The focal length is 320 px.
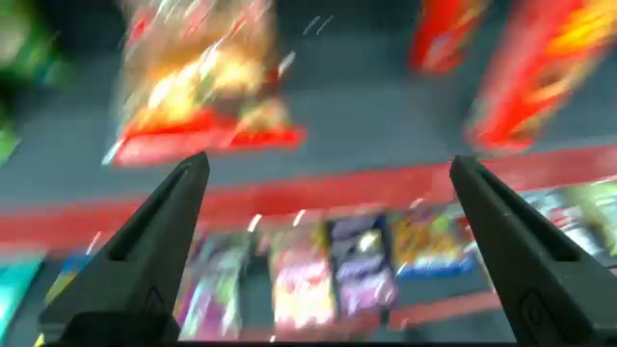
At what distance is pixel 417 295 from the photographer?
62.5 centimetres

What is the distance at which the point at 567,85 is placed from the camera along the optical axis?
0.840 ft

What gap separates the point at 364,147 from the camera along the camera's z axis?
1.032ft

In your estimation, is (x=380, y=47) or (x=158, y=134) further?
(x=380, y=47)

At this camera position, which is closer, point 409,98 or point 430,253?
point 409,98

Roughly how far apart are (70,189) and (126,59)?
5.21 inches

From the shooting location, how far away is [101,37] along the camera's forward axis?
445 millimetres

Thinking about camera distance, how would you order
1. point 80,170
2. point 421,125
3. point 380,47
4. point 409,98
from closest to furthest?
point 80,170, point 421,125, point 409,98, point 380,47

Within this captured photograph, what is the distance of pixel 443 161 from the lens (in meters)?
0.307

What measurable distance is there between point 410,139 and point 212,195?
20.3 cm

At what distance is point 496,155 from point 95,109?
43.5cm

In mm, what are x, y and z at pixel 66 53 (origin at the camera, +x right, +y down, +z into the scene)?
(-343, -180, 446)

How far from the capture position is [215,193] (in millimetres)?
278

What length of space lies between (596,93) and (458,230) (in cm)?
39.3

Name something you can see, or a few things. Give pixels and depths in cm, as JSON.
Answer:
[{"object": "snack bag", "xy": [198, 87], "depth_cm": 28.8}]

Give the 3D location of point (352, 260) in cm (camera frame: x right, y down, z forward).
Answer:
(9.3, 16.7, 65.7)

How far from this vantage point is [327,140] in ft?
1.058

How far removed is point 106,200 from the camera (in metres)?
0.268
